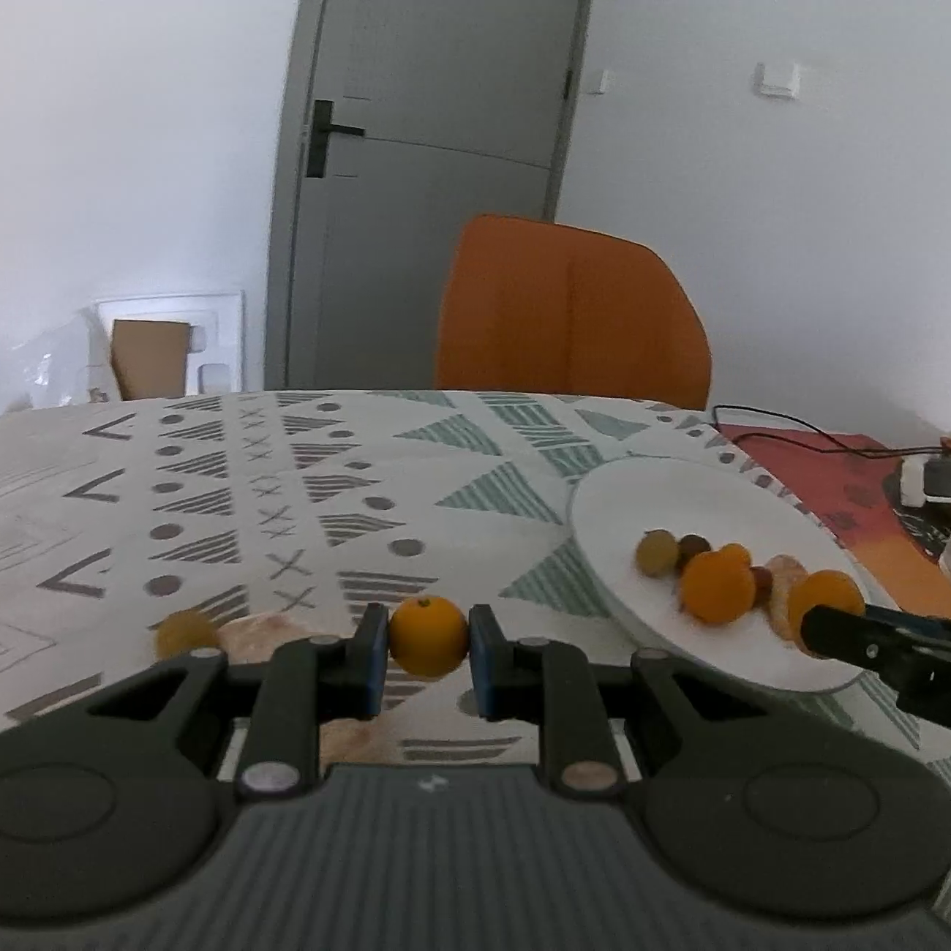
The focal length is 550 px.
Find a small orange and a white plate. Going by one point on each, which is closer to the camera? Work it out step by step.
Small orange: at (426, 628), depth ≈ 12.8 cm
White plate: at (625, 500), depth ≈ 32.5 cm
Comparison: 12.8 < 32.5
Closer to the camera: small orange
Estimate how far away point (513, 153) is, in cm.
143.5
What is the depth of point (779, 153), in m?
0.773
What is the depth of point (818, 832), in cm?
4.1
